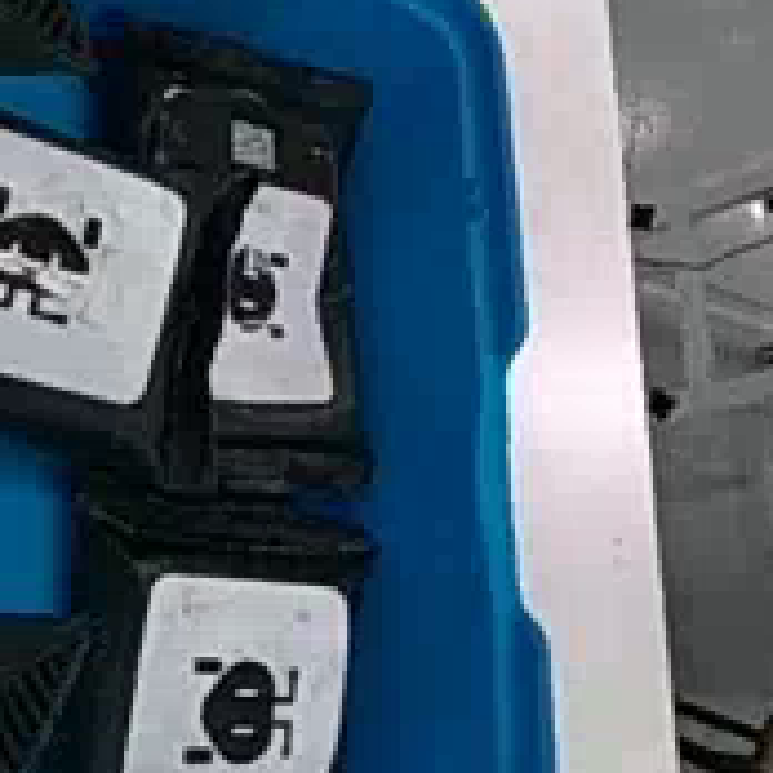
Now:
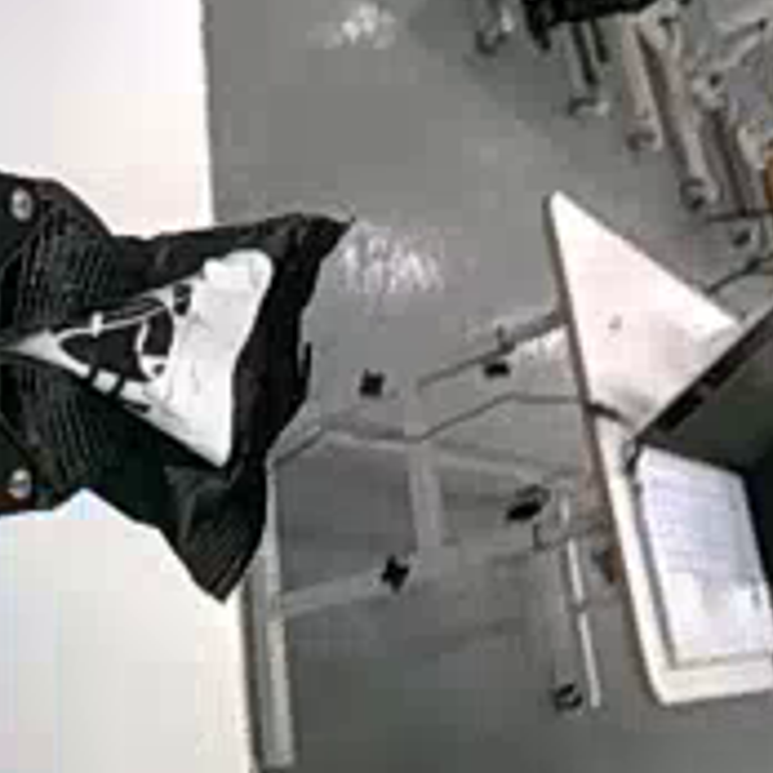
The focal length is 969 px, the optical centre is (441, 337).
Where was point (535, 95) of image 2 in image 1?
out of view
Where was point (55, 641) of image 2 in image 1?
hidden
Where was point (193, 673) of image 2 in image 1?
[608, 419]
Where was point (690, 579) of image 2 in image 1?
out of view
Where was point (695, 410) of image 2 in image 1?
out of view
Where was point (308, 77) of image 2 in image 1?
out of view
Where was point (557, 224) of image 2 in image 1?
out of view
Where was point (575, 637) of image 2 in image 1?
out of view
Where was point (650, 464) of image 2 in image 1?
out of view
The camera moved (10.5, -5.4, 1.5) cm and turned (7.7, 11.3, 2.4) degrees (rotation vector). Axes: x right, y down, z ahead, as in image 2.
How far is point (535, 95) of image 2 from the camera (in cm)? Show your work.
Same point in image 1: out of view, so can't triangulate
Depth by eye ~ 321.8 cm
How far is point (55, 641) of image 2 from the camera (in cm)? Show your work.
Same point in image 1: hidden, so can't triangulate
Depth by eye ~ 38.7 cm
